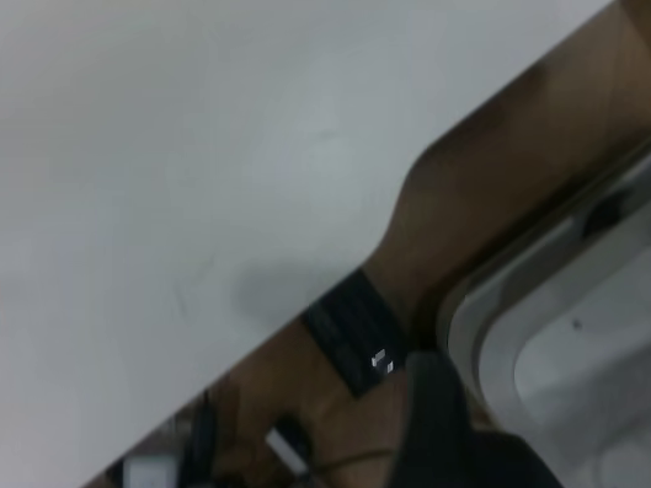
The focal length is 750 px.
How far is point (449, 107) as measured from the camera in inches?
14.59

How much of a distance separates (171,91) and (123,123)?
0.028 metres

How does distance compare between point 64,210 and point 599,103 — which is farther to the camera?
point 599,103

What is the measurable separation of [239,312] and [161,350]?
0.042 m

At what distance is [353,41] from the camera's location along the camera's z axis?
0.369m

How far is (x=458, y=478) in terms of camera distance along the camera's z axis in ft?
0.300

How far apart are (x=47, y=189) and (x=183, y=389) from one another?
0.387 ft

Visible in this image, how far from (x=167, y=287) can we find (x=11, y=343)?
80 mm

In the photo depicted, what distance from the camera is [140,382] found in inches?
14.61

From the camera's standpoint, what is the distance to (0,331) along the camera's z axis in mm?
369

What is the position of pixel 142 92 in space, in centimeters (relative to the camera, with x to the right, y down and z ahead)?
(-8.9, -7.4, 36.7)

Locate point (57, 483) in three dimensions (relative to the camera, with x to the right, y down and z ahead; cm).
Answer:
(-13.1, 11.7, 37.1)

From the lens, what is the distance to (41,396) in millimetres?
370

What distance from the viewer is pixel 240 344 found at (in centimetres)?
37.1

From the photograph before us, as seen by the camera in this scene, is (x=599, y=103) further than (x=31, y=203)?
Yes

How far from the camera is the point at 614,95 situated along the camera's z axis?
23.05 inches

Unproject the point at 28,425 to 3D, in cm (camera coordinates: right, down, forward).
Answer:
(-14.5, 8.9, 37.0)

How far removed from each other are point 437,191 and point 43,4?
1.052 feet

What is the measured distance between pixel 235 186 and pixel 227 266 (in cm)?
4.0

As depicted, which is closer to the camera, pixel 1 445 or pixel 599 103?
pixel 1 445

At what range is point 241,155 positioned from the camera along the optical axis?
0.369 meters
